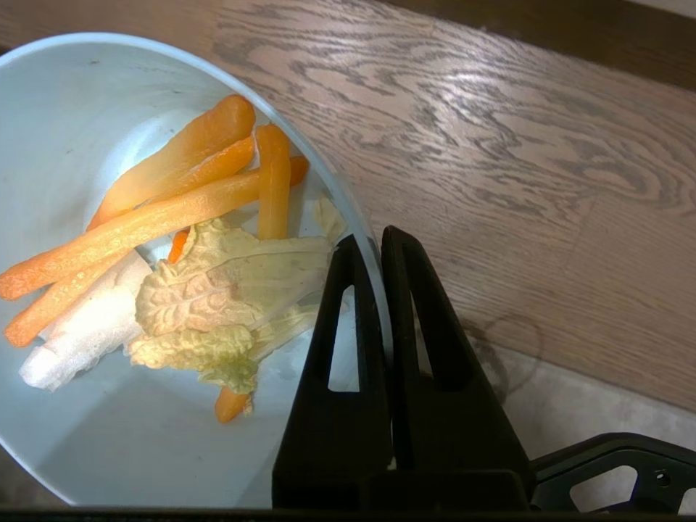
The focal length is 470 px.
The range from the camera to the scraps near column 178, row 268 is 128 millimetres.
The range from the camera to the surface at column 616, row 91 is 637 millimetres.
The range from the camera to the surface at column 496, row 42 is 646 millimetres.
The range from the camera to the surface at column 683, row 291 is 677 millimetres.
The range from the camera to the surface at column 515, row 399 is 746 millimetres.
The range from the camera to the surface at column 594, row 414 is 732 millimetres.
